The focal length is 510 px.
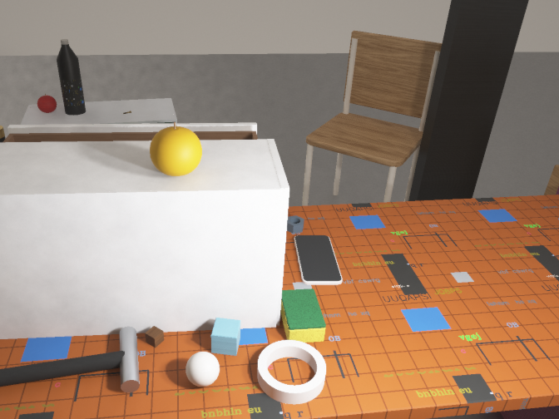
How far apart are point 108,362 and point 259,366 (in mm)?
225

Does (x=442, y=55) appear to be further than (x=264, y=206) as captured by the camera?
Yes

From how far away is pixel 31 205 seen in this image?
0.689 m

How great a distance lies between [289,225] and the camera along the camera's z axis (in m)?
1.114

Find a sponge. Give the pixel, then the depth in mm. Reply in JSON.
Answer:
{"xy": [302, 316], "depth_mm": 842}

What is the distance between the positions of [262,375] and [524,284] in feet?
1.866

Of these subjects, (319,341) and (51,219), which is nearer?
(51,219)

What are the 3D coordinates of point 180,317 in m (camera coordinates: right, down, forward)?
(-0.161, 0.176, 0.829)

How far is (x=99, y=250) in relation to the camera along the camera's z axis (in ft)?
2.435

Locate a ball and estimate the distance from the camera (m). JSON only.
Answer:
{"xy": [202, 369], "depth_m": 0.725}

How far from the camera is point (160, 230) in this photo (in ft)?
2.424

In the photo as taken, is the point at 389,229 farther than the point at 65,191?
Yes

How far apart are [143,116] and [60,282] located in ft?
5.121

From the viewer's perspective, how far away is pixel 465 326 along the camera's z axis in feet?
2.954

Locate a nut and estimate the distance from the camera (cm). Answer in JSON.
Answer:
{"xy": [294, 224], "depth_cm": 111.1}

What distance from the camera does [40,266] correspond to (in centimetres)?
74.2

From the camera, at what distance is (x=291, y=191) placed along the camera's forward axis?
2789 millimetres

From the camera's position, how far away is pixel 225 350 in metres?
0.802

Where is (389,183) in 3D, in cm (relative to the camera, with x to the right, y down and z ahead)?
(45.7, -10.9, 215.6)

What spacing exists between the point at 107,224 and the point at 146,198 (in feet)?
0.235
